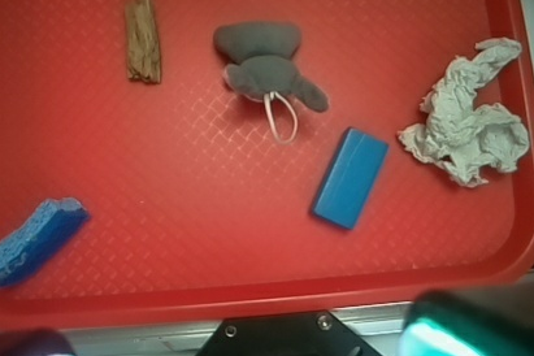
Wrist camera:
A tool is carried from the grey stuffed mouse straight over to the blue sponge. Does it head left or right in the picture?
Left
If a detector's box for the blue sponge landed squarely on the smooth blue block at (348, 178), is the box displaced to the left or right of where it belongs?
Right
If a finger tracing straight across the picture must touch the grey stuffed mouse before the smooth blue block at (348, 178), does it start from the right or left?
Left
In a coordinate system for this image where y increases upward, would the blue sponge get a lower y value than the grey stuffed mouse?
Yes
